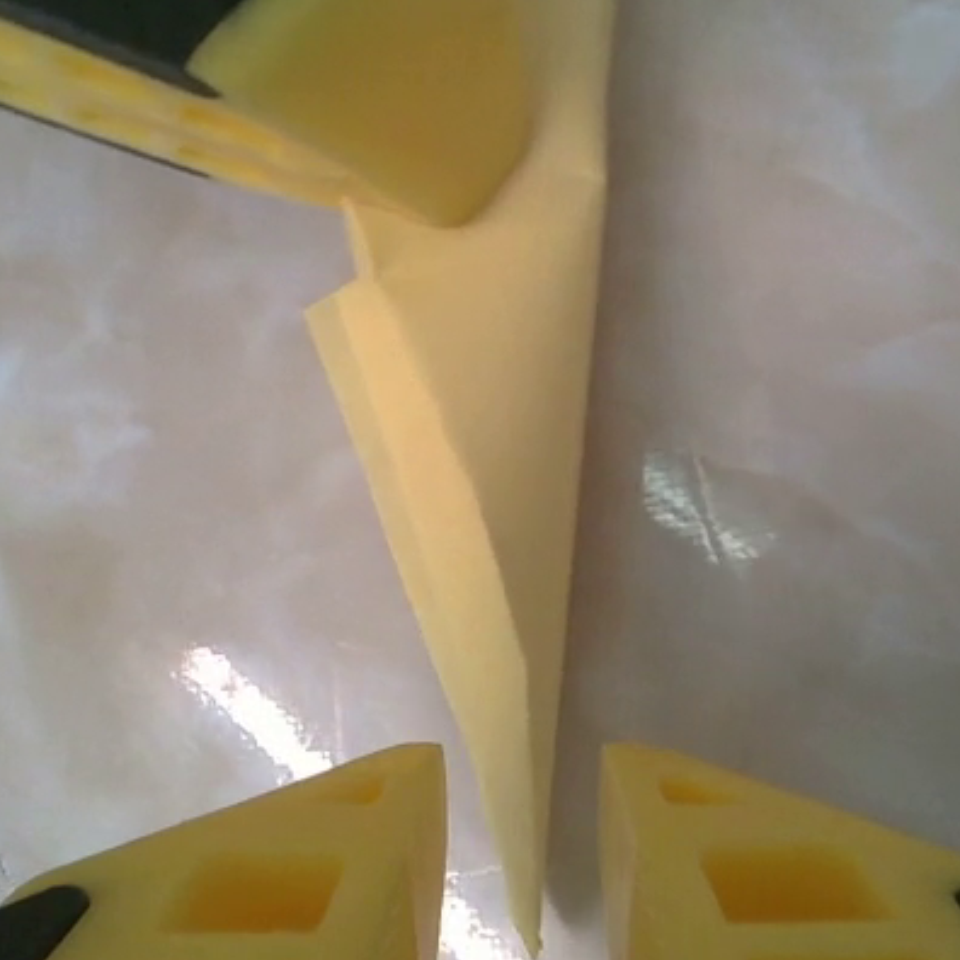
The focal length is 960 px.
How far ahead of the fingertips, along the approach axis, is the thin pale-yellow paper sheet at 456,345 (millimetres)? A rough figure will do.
32
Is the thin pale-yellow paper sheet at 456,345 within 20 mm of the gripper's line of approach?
no
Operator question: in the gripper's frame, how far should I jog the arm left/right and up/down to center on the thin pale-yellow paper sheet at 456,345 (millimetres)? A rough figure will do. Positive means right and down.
(-8, -34)
